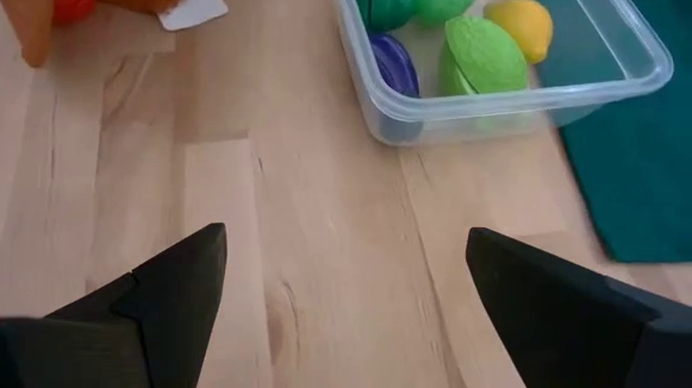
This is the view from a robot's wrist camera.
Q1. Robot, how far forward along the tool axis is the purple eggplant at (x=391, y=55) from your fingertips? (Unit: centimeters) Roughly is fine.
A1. 16 cm

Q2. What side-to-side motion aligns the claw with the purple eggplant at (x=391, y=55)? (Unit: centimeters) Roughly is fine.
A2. right by 4 cm

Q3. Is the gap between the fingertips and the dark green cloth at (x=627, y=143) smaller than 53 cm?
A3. yes

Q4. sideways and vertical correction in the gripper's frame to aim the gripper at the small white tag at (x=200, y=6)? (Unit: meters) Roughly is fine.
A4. left by 0.09 m, then up by 0.07 m

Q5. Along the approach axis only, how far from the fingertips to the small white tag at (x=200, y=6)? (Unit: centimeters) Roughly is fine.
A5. 22 cm

